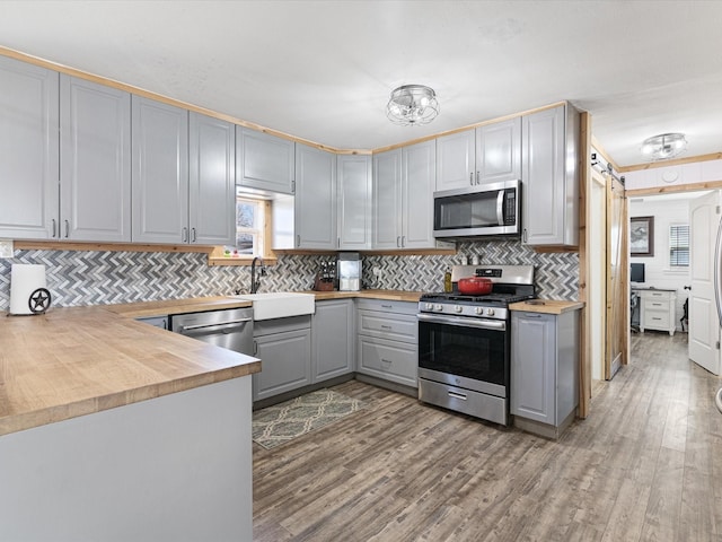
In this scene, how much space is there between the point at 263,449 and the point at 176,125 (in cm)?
235

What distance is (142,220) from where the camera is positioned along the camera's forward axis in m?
2.70

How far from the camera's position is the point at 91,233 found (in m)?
2.48

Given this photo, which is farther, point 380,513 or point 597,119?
point 597,119

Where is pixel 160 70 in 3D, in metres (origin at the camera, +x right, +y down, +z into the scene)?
(-1.24, -1.24, 2.40)

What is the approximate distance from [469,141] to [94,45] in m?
2.68

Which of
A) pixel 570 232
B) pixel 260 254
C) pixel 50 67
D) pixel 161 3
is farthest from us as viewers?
pixel 260 254

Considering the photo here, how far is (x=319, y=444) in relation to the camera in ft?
8.55

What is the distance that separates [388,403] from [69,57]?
3.25 metres

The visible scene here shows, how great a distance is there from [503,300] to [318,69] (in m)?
2.02

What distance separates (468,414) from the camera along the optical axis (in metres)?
3.07

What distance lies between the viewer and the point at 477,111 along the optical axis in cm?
301

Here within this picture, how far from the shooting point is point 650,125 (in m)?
3.33

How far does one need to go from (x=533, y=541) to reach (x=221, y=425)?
1498 mm

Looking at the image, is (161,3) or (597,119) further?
(597,119)

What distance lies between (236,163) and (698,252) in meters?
5.16

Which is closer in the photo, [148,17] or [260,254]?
[148,17]

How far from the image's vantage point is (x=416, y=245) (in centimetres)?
374

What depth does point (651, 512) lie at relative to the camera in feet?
6.29

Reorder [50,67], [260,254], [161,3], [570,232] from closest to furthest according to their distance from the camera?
[161,3] < [50,67] < [570,232] < [260,254]

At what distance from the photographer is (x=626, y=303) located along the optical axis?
4586 millimetres

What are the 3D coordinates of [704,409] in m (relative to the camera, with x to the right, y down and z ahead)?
(2.84, 1.14, 3.22)

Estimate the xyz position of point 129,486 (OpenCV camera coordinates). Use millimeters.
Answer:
(-574, 532, 965)
